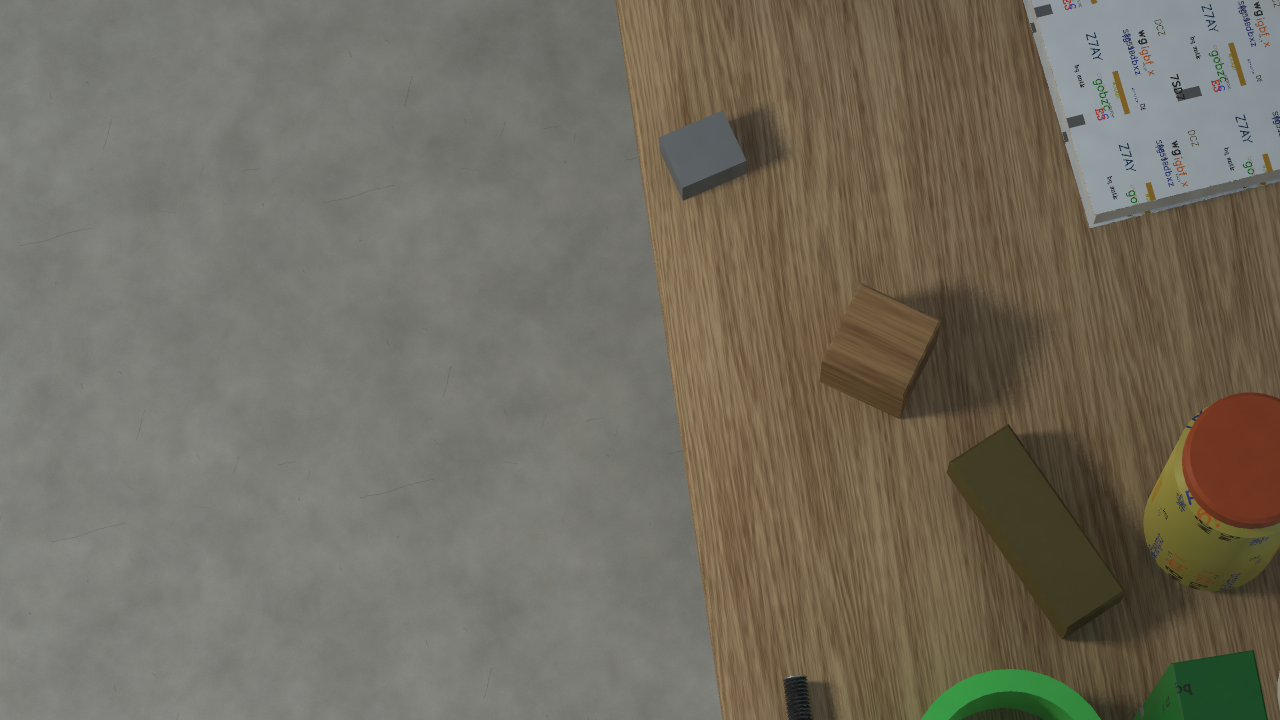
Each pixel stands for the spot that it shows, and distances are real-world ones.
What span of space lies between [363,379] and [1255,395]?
3.878 ft

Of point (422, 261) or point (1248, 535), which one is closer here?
point (1248, 535)

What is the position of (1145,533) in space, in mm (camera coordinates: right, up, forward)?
(242, -83, 1812)

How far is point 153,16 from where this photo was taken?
111.81 inches

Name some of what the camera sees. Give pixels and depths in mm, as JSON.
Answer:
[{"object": "block", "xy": [1035, 531], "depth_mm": 1798}]

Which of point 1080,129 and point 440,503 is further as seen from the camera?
point 440,503

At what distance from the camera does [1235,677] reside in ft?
5.305

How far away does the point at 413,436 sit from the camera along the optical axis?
108.45 inches

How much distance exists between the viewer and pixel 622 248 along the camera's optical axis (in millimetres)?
2788

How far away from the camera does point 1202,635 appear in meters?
1.809

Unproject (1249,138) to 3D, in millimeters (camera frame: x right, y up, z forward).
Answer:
(297, 108, 1847)

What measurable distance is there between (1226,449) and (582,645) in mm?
1091

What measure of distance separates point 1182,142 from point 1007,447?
0.177 m

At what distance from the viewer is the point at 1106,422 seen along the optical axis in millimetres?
1837

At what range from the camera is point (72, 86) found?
9.276 feet

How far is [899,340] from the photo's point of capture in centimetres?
180.4

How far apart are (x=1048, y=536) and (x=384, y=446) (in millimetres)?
1029

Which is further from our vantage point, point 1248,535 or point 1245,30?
point 1245,30
